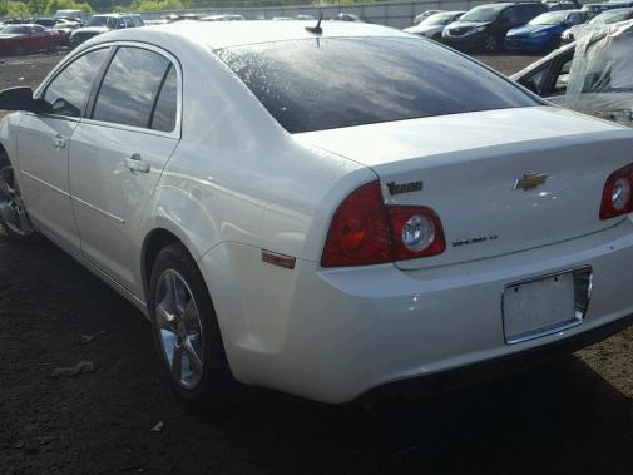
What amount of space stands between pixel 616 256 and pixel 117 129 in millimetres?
2388

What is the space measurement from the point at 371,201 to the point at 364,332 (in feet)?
1.41

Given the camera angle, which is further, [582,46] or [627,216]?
[582,46]

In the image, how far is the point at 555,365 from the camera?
393 centimetres

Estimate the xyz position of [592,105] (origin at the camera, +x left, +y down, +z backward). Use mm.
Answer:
(-1860, -887, -5591)

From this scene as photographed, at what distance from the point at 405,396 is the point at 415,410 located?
2.51 ft

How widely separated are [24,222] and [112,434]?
2.97 m

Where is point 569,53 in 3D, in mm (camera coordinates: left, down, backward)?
(-1820, -1325, -5959)

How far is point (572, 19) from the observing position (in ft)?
89.0

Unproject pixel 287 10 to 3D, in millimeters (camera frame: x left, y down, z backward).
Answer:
(2232, -17494, -63255)

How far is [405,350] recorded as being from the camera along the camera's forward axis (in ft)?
8.84

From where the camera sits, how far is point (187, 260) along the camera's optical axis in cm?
335

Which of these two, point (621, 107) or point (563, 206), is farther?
point (621, 107)

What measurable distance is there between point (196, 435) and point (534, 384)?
1543mm

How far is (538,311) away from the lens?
292 cm

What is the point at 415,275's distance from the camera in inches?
108

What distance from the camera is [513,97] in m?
3.76

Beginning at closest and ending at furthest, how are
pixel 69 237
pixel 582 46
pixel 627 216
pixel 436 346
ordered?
pixel 436 346 → pixel 627 216 → pixel 69 237 → pixel 582 46

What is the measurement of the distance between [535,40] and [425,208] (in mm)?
25608

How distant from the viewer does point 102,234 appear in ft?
13.8

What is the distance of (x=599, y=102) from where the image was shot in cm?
554

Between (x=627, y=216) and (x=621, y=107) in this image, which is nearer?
(x=627, y=216)

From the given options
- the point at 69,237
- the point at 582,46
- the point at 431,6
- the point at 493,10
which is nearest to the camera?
the point at 69,237
